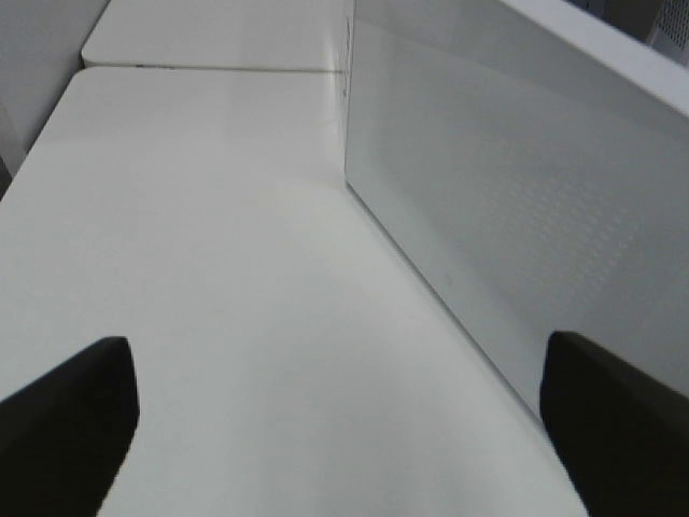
The range offset of the point at (199, 416) beyond the point at (511, 105) is 8.2 cm.
Comparing the point at (543, 502) and the point at (401, 224), the more distant object is the point at (401, 224).
Seen from the camera, of the point at (636, 259) and the point at (24, 21) the further one is the point at (24, 21).
Going straight from the point at (152, 204) to the point at (401, 224) covers 25.2 cm.
The point at (152, 204) appears at a camera distance of 53.8 cm.
